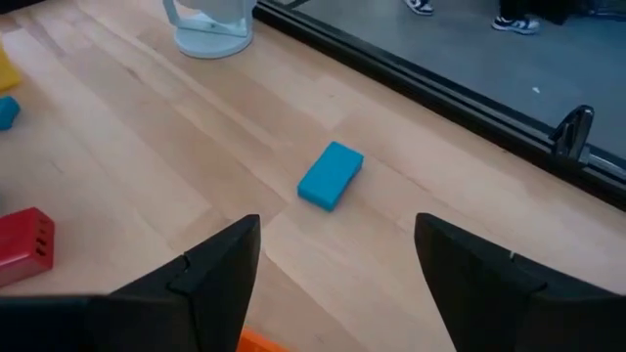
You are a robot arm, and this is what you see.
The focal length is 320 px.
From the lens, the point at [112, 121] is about 334mm away.
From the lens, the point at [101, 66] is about 392mm away.
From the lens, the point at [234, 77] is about 381mm away.
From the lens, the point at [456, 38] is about 2019mm away.
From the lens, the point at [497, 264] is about 68mm away.
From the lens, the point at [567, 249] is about 257mm away.
